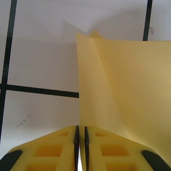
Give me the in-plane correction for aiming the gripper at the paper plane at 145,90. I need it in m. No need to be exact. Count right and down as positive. [0.05, -0.01]
